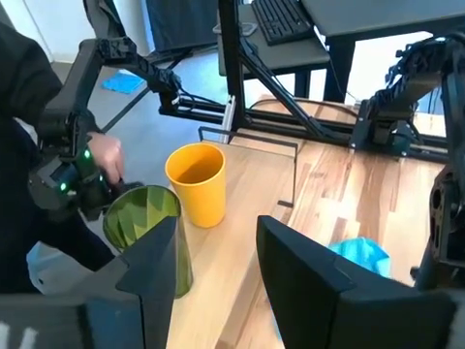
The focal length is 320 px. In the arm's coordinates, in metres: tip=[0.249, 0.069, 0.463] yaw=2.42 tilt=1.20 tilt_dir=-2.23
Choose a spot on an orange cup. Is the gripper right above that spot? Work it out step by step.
Orange cup: pixel (197, 161)
Where the gripper would land: below the picture
Gap right in the picture ≈ -0.038 m
Gap up in the picture ≈ 0.306 m
Picture right, in the arm's axes = (cos(yaw), sin(yaw)) = (cos(2.42), sin(2.42)) = (-0.751, 0.661)
Picture up, in the arm's axes = (-sin(yaw), cos(yaw)) = (-0.661, -0.751)
Move = gap right × picture right + gap up × picture up = -0.038 × (-0.751, 0.661) + 0.306 × (-0.661, -0.751) = (-0.174, -0.255) m
Goal = tip + move = (0.249, 0.069) + (-0.174, -0.255) = (0.075, -0.186) m
Length of the move = √((-0.174)² + (-0.255)²) = 0.309 m
Lined up (within 0.02 m)? 0.309 ≥ 0.02, so no
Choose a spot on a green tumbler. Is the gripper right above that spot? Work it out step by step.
Green tumbler: pixel (149, 204)
Where the gripper would land: below the picture
Gap right in the picture ≈ -0.092 m
Gap up in the picture ≈ 0.194 m
Picture right, in the arm's axes = (cos(yaw), sin(yaw)) = (cos(2.42), sin(2.42)) = (-0.751, 0.661)
Picture up, in the arm's axes = (-sin(yaw), cos(yaw)) = (-0.661, -0.751)
Move = gap right × picture right + gap up × picture up = -0.092 × (-0.751, 0.661) + 0.194 × (-0.661, -0.751) = (-0.059, -0.207) m
Goal = tip + move = (0.249, 0.069) + (-0.059, -0.207) = (0.190, -0.138) m
Length of the move = √((-0.059)² + (-0.207)²) = 0.215 m
Lined up (within 0.02 m)? 0.215 ≥ 0.02, so no
